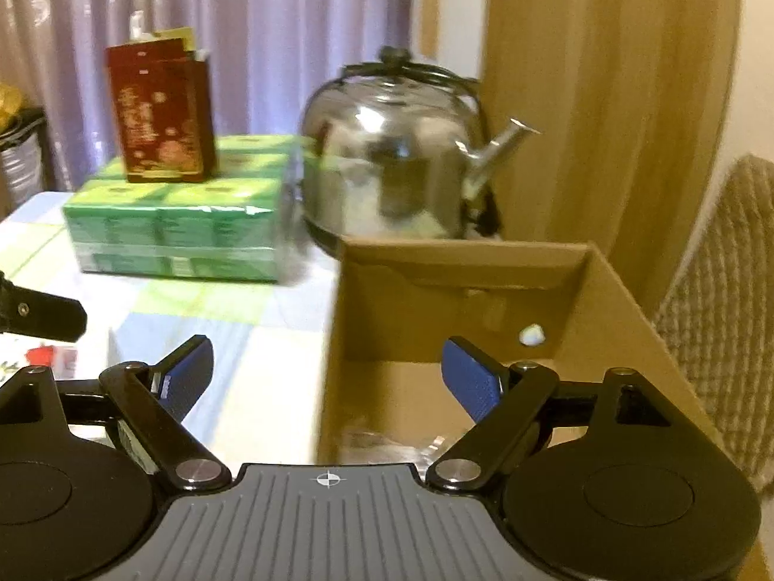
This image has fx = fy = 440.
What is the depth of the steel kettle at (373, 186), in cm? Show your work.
Physical size ≈ 26.0 cm
Opposite edges: (329, 251), (451, 73)
Size in the image = sqrt((451 - 329)^2 + (251 - 73)^2) = 216 px
Depth = focal length * physical size / size in the image = 440 * 26.0 / 216 = 53.0 cm
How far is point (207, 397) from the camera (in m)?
0.35
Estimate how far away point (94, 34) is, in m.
1.19
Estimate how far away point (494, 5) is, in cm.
51.2
